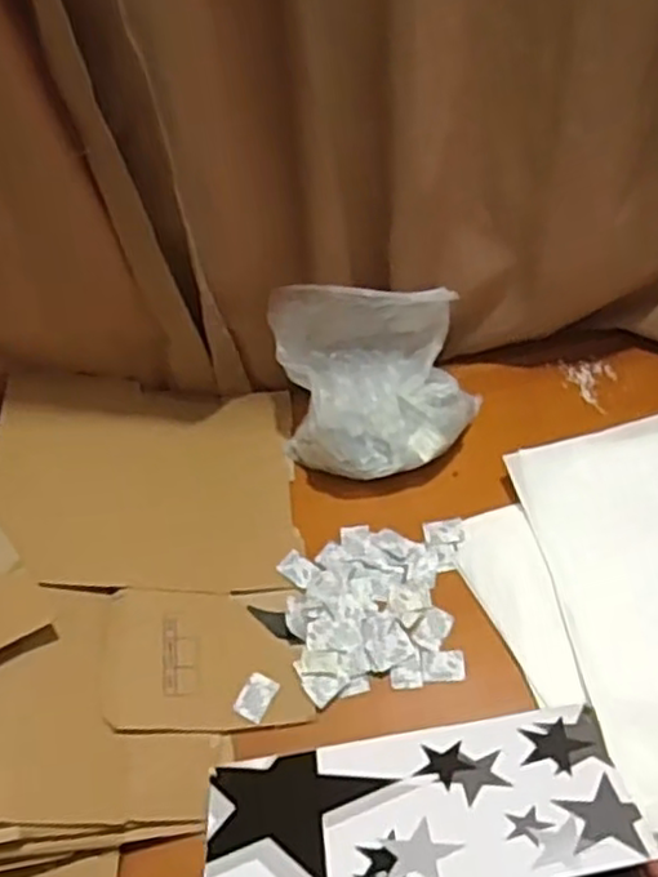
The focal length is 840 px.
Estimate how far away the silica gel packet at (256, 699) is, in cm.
75.9
